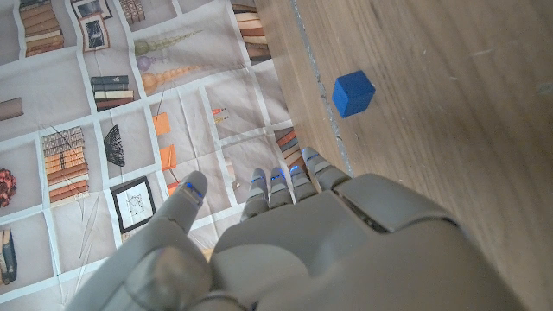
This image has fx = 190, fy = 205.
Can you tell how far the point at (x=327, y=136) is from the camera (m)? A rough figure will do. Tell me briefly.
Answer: Roughly 0.30 m.
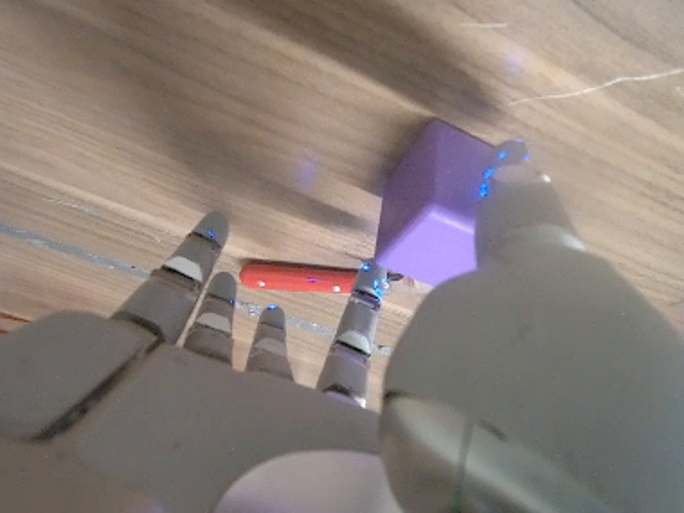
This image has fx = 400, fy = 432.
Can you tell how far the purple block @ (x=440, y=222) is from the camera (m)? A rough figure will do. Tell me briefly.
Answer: Roughly 0.13 m.
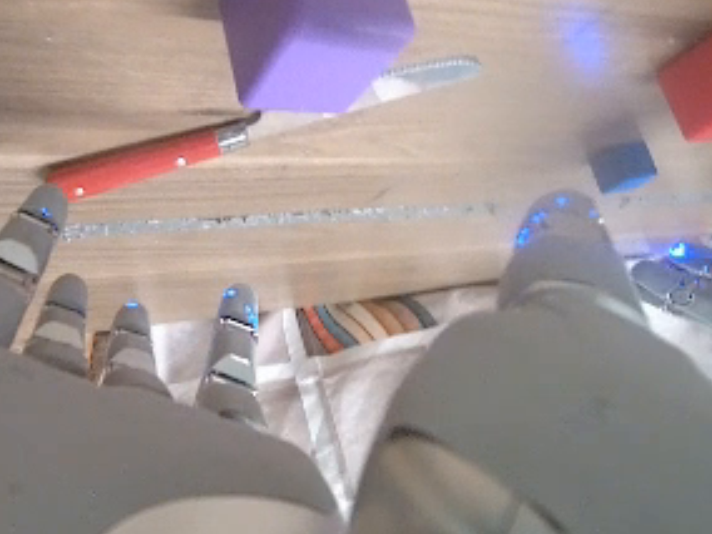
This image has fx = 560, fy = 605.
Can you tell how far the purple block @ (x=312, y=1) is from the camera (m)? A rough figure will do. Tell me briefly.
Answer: Roughly 0.15 m.
